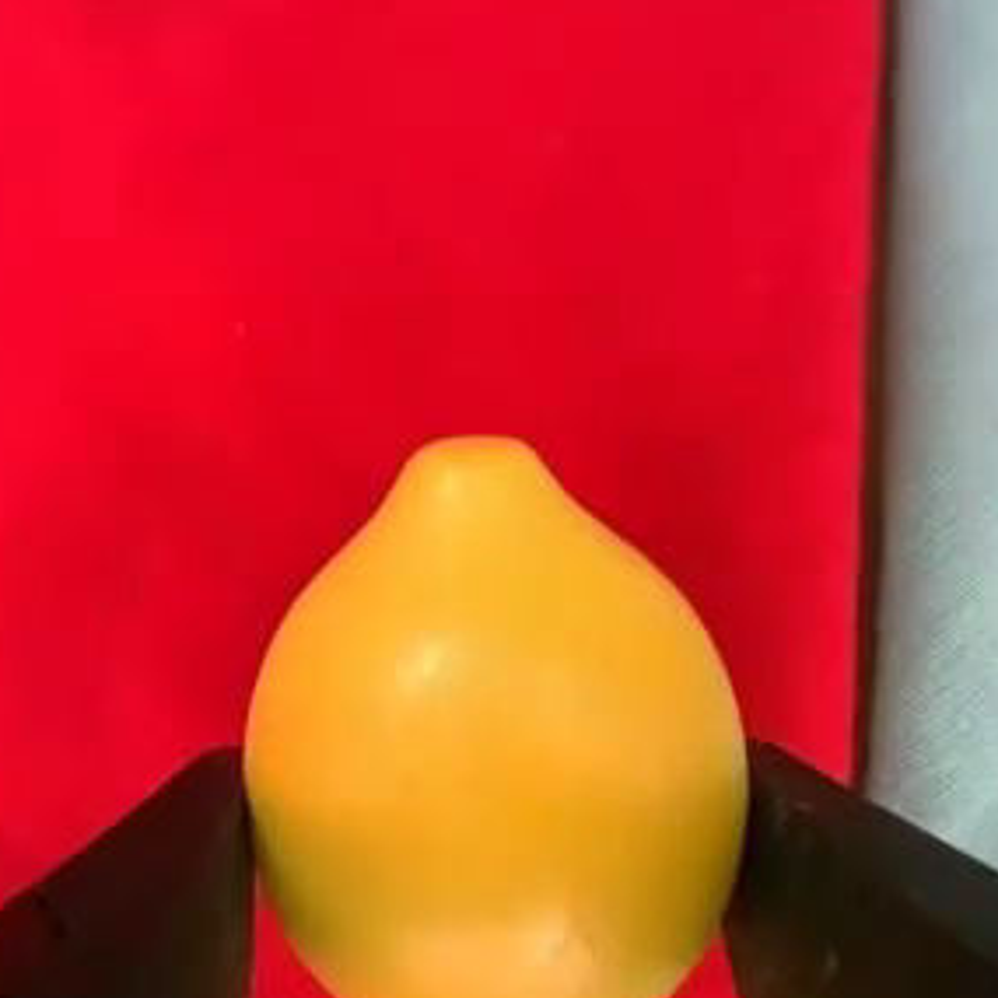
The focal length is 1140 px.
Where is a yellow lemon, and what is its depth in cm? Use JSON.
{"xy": [491, 723], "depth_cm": 8.3}
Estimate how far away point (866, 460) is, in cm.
11.7
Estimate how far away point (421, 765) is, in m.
0.08
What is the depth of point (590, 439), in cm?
11.4
